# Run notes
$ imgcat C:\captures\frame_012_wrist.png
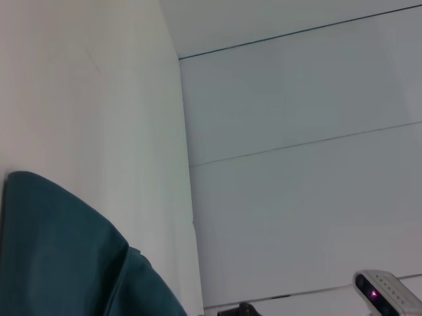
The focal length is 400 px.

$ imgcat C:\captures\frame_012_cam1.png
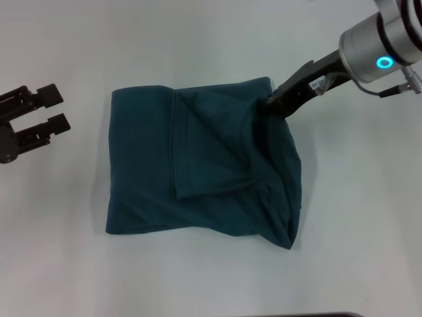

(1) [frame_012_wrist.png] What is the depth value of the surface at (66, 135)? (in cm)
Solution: 39.3 cm
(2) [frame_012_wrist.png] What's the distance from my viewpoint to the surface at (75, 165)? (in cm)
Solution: 39.7 cm
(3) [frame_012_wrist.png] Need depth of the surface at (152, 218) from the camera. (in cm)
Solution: 63.5 cm
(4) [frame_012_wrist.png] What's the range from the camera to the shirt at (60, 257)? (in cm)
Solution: 31.1 cm
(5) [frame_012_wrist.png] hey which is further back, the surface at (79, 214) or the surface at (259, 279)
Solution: The surface at (259, 279)
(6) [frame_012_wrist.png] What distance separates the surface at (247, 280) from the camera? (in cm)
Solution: 96.1 cm
